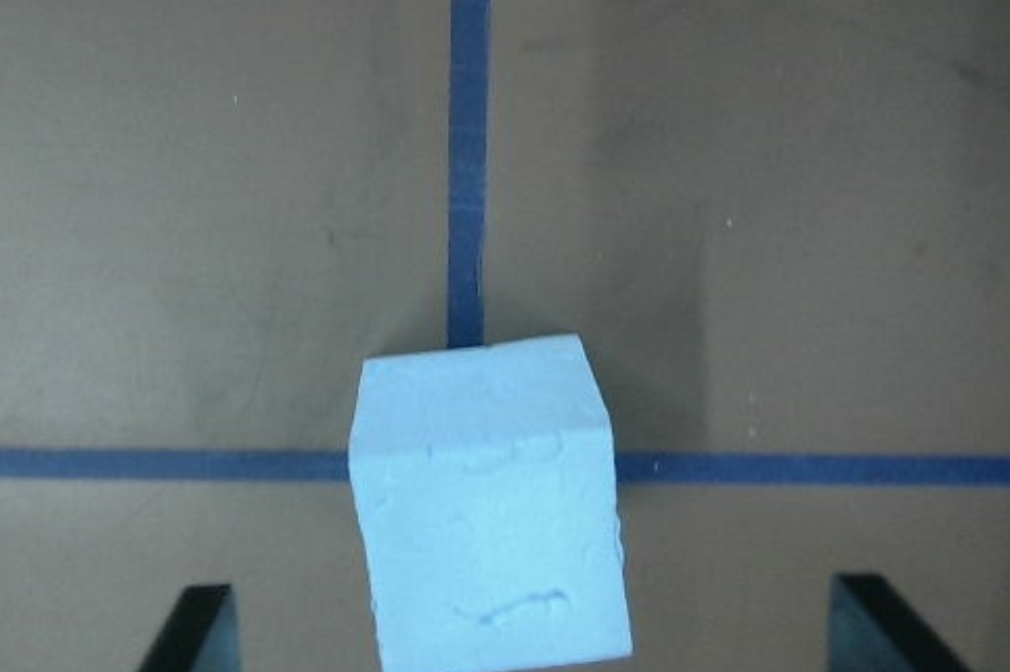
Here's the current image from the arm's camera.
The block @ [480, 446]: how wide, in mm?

58 millimeters

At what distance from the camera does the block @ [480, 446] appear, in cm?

22 centimeters

